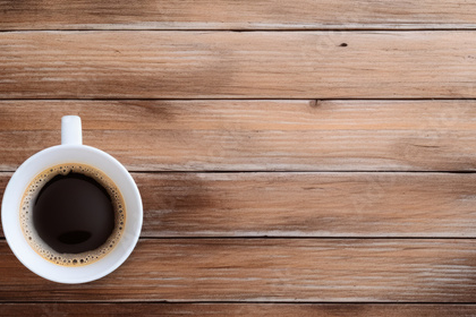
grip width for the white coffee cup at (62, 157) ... 9 cm
